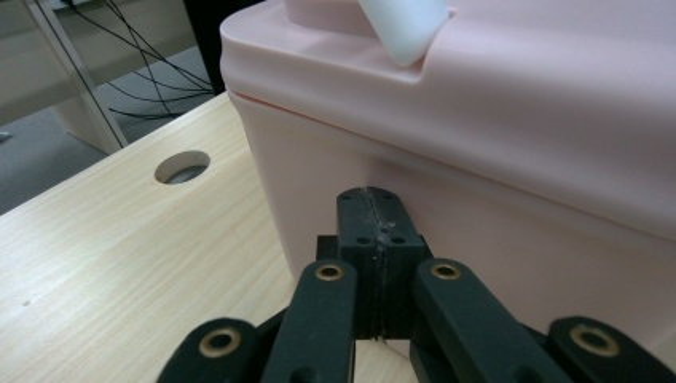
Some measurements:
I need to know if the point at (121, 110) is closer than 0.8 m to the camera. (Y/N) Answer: N.
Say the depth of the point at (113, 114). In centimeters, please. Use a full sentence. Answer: From where the picture was taken, the point at (113, 114) is about 164.5 cm away.
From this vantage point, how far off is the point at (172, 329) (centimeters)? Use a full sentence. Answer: Looking through the camera, the point at (172, 329) is about 19.3 cm away.
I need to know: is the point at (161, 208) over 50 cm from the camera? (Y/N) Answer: N.
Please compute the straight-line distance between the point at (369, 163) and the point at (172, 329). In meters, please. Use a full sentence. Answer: The point at (172, 329) lies at a distance from the point at (369, 163) of about 0.160 m.
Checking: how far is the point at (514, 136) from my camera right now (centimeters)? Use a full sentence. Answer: The z-distance from the camera to the point at (514, 136) is 7.3 cm.
